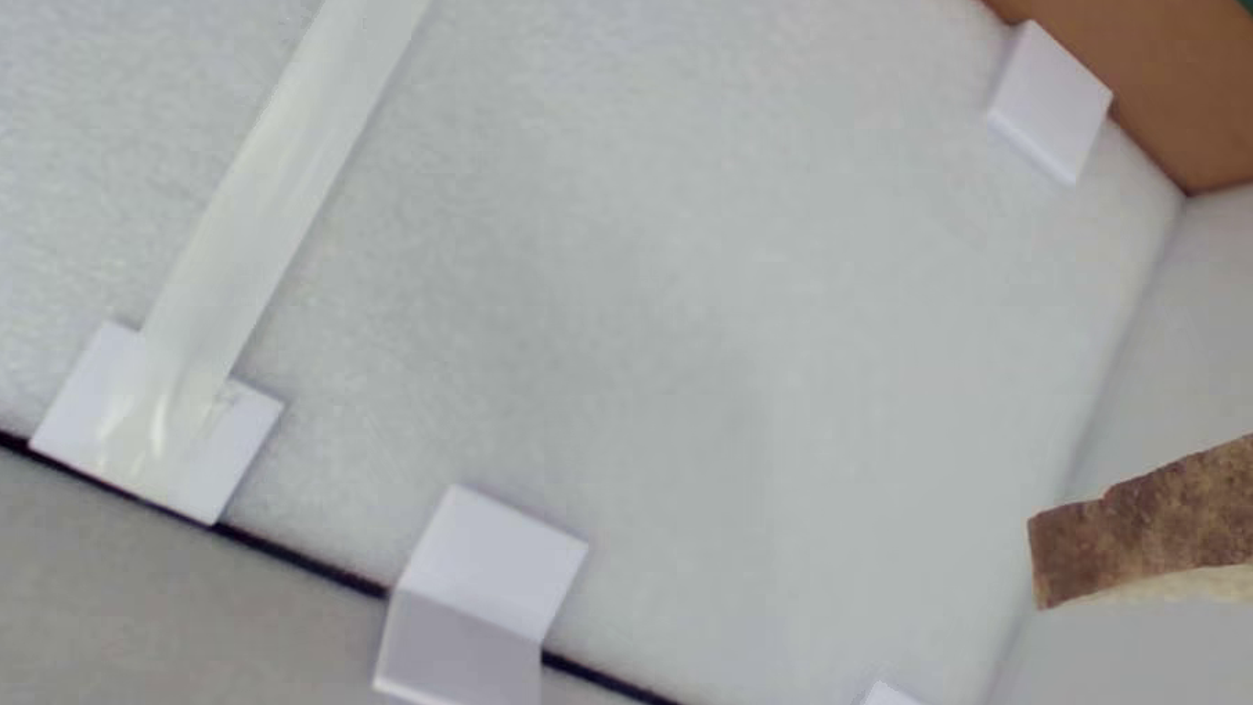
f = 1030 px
<question>Verify: width of the white block near (1052, 99) > 5 inches? (Y/N)</question>
<answer>N.</answer>
<question>distance camera the white block near (1052, 99)
No need to be exact.</question>
<answer>About 24 inches.</answer>
